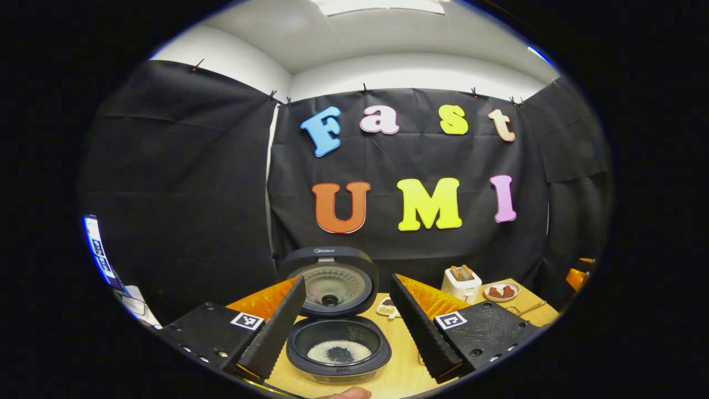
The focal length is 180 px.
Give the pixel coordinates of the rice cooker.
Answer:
(339,348)

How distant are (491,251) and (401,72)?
1535 mm

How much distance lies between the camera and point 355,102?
951 millimetres

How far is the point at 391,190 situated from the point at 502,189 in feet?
2.092

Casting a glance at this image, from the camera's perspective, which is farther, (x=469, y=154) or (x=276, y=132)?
(x=276, y=132)

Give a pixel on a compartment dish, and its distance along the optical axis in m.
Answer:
[386,307], 0.602 m

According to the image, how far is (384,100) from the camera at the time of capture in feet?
2.989

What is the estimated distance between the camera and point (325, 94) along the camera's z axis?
1049mm

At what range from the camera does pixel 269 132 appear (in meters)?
0.958

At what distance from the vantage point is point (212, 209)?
0.667 meters

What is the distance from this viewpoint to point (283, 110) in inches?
40.24

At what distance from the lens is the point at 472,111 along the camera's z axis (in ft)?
2.563

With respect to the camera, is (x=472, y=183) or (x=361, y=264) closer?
(x=361, y=264)

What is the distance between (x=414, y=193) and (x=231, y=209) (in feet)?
3.085

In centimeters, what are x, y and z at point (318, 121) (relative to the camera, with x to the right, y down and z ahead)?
(-22.0, -56.3, 97.4)

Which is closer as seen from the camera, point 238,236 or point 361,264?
point 361,264

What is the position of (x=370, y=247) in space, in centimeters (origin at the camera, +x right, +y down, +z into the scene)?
(8.0, 26.5, 85.8)

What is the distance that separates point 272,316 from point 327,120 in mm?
1100

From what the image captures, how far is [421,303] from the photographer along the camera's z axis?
0.301ft
